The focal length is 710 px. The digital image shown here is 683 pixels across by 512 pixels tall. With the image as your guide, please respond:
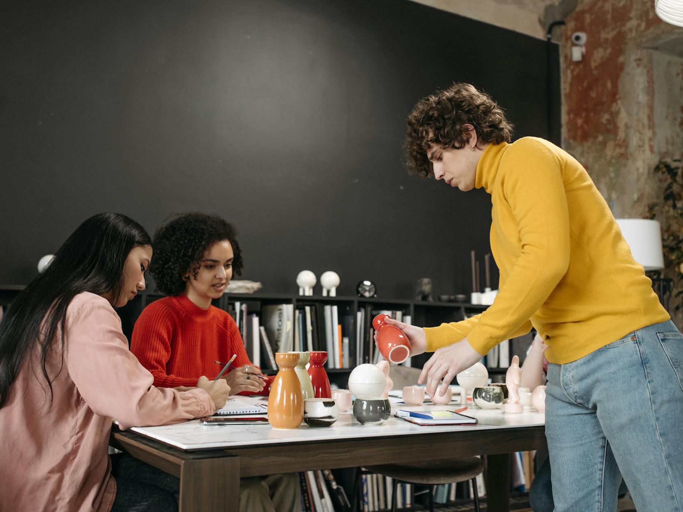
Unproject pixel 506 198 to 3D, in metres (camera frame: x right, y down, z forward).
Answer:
(0.38, -0.13, 1.62)

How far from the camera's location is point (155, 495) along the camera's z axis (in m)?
1.82

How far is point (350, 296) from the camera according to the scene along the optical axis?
160 inches

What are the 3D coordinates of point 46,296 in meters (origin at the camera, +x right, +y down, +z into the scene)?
(-0.75, 0.10, 1.80)

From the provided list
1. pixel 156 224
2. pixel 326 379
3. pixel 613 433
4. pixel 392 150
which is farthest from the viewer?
pixel 392 150

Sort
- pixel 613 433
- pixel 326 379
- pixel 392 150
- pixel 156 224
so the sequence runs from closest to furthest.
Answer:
1. pixel 613 433
2. pixel 326 379
3. pixel 156 224
4. pixel 392 150

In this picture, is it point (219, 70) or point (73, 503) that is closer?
point (73, 503)

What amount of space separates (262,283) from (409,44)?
1.98 metres

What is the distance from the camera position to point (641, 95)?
507cm

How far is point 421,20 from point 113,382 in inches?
153

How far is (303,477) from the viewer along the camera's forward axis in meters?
3.60

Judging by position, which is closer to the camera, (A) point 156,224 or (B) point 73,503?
(B) point 73,503

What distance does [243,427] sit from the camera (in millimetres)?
1666

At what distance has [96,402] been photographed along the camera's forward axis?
1669 millimetres

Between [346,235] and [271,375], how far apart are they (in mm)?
1156

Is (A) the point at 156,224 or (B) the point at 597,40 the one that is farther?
(B) the point at 597,40

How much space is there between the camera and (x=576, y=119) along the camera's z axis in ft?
17.8

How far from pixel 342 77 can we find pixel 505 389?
268 centimetres

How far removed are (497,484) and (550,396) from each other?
103cm

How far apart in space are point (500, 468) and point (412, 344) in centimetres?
94

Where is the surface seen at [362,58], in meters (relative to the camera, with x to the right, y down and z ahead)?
(0.14, -1.29, 4.59)

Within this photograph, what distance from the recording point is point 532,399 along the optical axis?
7.13 ft

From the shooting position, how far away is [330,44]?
14.6 ft
